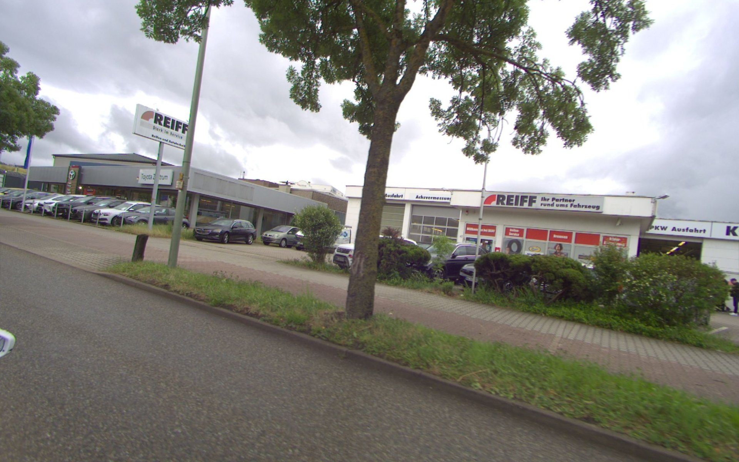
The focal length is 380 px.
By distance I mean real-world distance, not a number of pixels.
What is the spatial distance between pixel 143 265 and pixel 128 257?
2273 mm

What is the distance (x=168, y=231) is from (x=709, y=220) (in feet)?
98.2

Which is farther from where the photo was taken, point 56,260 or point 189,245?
point 189,245

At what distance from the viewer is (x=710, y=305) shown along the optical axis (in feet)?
27.4

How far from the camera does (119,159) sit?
7404cm

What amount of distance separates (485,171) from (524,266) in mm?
2999

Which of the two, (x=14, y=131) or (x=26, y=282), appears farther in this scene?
(x=14, y=131)

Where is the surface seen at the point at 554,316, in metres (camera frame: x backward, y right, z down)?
(-9.67, 4.68, 1.83)

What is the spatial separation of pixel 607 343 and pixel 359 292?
17.0 ft

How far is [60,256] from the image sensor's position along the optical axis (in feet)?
32.1

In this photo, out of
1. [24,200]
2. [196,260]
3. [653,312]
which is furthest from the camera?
[24,200]

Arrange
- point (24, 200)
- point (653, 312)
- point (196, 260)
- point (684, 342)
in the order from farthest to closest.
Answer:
point (24, 200) > point (196, 260) > point (653, 312) > point (684, 342)

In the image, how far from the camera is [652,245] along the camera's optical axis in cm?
2826

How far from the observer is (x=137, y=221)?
66.3 feet

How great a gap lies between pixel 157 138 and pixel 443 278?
16437 mm

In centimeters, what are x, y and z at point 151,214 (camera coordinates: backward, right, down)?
(-2020, -1168, -138)

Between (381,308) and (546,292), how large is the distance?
5.25 metres

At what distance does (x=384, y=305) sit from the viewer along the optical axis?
8346mm

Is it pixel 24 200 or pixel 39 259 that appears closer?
pixel 39 259

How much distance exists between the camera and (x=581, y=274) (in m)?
9.89

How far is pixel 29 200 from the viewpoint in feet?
90.0

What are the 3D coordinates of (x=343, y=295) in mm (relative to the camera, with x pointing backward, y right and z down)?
(-8930, -662, 1234)

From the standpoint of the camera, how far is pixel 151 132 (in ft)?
64.7
